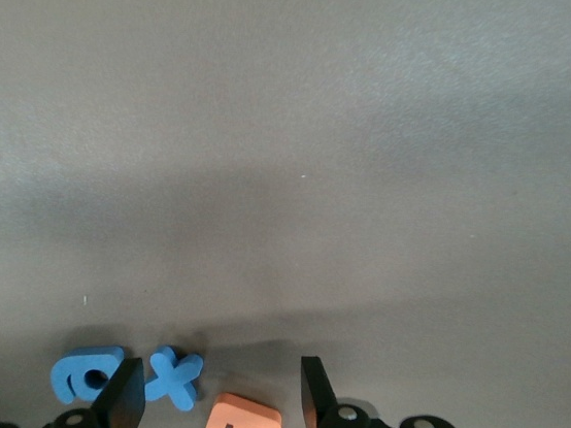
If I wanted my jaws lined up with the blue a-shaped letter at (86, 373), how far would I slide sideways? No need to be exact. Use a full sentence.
The sideways correction needed to align the end effector with the blue a-shaped letter at (86, 373) is 6 centimeters to the left.
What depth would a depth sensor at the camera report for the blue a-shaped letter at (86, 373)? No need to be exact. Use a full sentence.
In this image, the depth of the blue a-shaped letter at (86, 373) is roughly 18 centimeters.
